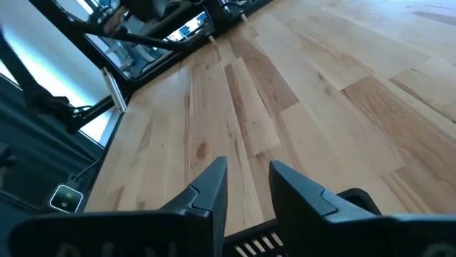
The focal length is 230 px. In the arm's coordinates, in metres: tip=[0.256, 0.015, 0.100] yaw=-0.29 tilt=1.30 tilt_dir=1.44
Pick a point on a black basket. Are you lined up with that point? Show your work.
Black basket: at (255, 242)
Where the gripper would land, going straight down: (324, 256)
Error right in the picture ≈ -0.032 m
Error up in the picture ≈ -0.001 m
Picture right, in the arm's axes = (cos(yaw), sin(yaw)) = (cos(-0.29), sin(-0.29)) = (0.958, -0.286)
Picture up, in the arm's axes = (-sin(yaw), cos(yaw)) = (0.286, 0.958)
Move = error right × picture right + error up × picture up = -0.032 × (0.958, -0.286) + (-0.001) × (0.286, 0.958) = (-0.031, 0.008) m
New position = tip + move = (0.256, 0.015) + (-0.031, 0.008) = (0.225, 0.023) m
Length of the move = √((-0.031)² + 0.008²) = 0.032 m
Lined up (within 0.02 m)? 0.032 ≥ 0.02, so no
